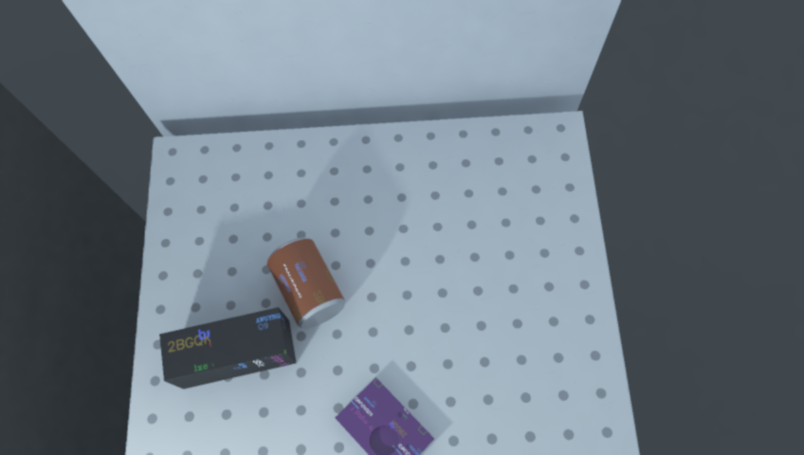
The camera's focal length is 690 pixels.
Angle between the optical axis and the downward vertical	21 degrees
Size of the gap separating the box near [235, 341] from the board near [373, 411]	9.4 centimetres
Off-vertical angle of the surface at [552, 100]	0 degrees
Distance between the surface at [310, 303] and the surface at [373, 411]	16.8 centimetres
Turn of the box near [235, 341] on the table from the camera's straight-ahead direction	82 degrees
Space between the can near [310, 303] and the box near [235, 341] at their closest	0.9 centimetres
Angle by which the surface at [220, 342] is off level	0 degrees
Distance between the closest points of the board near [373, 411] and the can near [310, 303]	10.6 centimetres
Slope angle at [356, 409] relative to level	0 degrees
